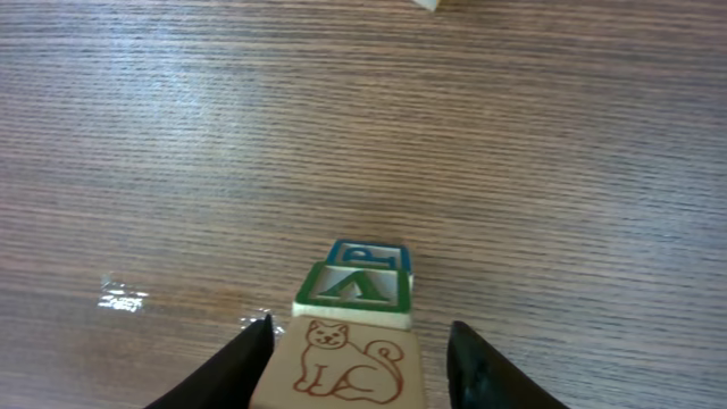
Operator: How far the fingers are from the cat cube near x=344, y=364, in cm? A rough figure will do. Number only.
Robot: 2
